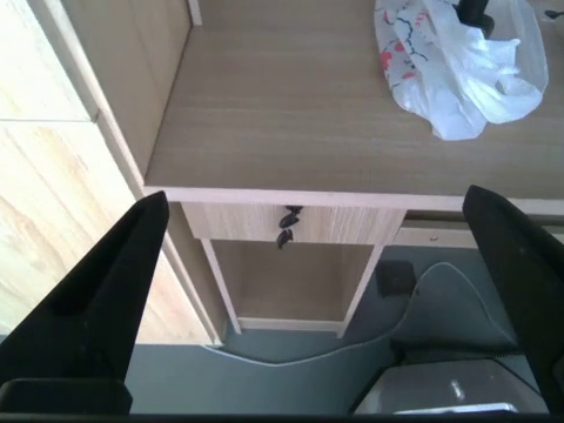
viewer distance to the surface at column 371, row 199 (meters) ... 0.437
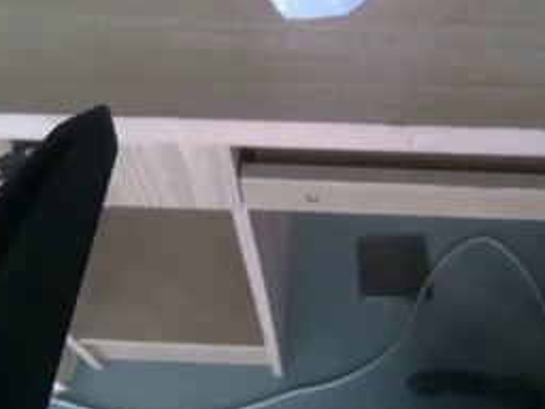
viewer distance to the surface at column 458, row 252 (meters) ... 1.126
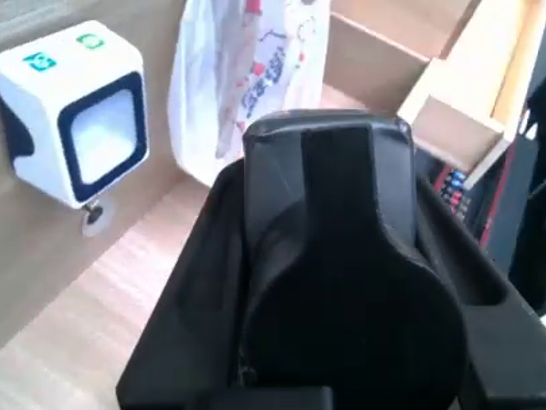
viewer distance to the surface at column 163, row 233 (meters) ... 0.619
